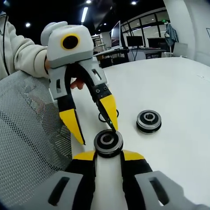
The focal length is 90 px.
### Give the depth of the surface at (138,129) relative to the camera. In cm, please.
~14.5 centimeters

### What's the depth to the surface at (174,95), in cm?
~19.3 centimeters

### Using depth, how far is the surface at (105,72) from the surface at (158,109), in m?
~0.384 meters

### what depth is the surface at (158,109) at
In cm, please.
~17.1 centimeters

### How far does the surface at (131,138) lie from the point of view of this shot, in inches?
~5.3 inches

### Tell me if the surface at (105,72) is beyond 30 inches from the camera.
no

